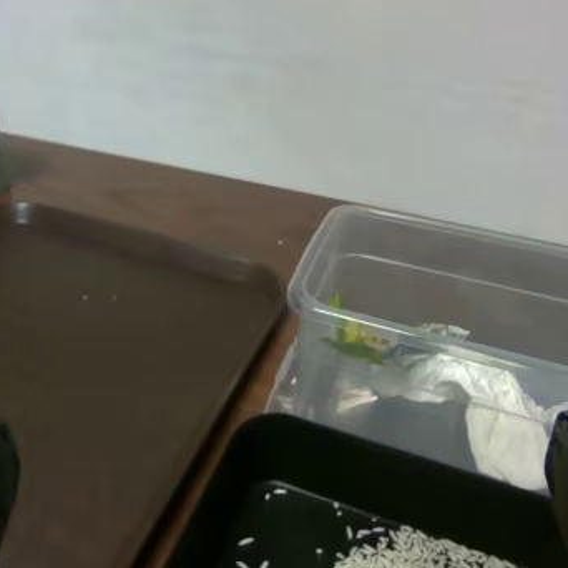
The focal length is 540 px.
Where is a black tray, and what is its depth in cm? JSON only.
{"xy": [296, 467], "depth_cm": 27.9}
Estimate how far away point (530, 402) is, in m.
0.278
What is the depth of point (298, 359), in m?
0.284
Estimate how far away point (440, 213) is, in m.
0.594
